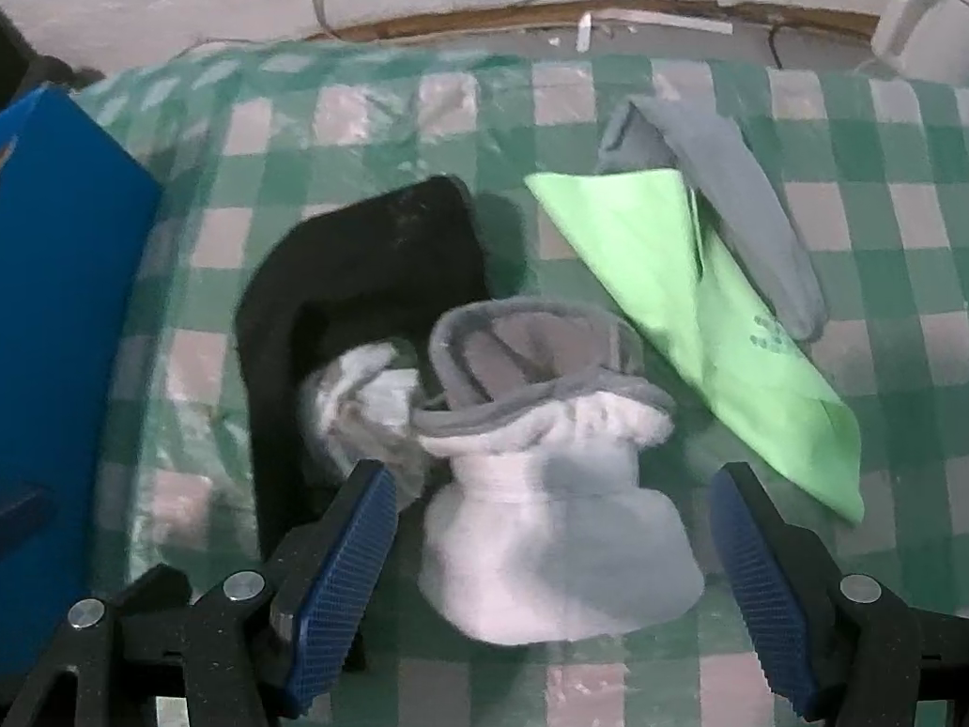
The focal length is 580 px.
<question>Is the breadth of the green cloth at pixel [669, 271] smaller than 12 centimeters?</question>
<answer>yes</answer>
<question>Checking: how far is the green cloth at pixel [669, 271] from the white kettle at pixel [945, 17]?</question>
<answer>Looks like 60.2 centimeters.</answer>
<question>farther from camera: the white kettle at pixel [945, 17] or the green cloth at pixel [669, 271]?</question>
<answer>My answer is the white kettle.</answer>
